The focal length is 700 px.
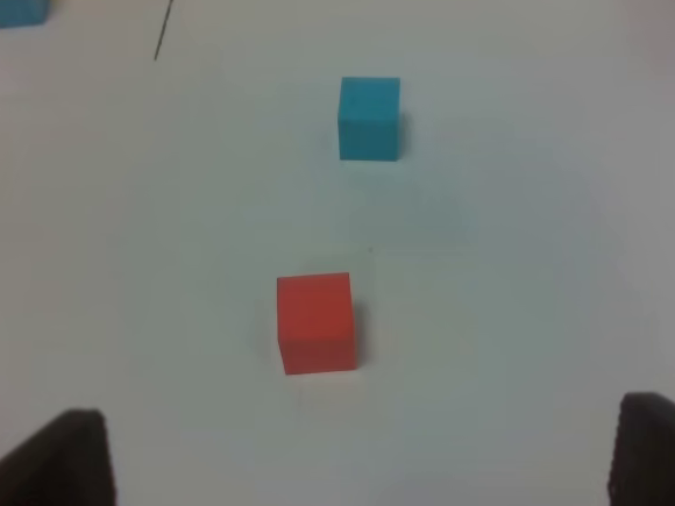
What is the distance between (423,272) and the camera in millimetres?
428

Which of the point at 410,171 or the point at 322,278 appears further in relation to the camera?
the point at 410,171

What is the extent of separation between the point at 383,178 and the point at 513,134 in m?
0.100

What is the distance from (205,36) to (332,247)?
0.830 feet

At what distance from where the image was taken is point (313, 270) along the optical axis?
0.434m

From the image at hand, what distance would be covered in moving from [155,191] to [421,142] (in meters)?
0.189

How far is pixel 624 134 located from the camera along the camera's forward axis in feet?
1.608

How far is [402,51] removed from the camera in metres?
0.563

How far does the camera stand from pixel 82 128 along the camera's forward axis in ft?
1.734

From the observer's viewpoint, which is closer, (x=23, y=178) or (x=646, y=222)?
(x=646, y=222)

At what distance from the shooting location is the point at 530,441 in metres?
0.359

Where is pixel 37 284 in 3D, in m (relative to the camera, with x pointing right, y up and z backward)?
(-0.188, -0.020, -0.439)

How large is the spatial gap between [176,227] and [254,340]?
10.6cm

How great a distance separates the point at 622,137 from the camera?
489 millimetres

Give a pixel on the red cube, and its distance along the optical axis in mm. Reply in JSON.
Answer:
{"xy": [317, 321], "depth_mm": 364}

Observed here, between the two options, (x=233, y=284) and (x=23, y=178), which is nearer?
(x=233, y=284)

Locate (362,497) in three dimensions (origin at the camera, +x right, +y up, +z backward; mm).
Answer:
(12, -121, -346)

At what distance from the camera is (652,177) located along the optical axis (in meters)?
0.464

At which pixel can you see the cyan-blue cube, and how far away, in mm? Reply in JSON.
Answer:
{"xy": [369, 119], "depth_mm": 459}
